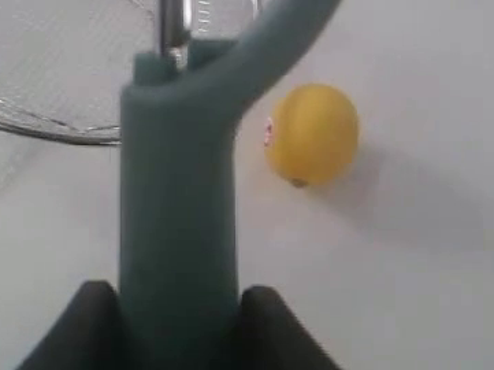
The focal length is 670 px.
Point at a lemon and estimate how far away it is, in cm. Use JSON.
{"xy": [311, 133], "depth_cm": 39.3}
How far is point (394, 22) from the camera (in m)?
0.506
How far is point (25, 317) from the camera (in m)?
0.389
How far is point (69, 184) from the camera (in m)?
0.431
